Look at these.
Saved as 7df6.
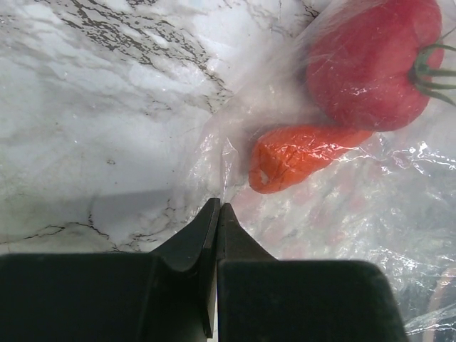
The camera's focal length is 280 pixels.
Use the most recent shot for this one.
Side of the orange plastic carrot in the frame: right.
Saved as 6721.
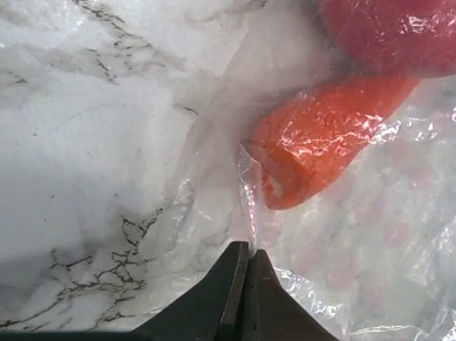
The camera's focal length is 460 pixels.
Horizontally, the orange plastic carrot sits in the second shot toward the right.
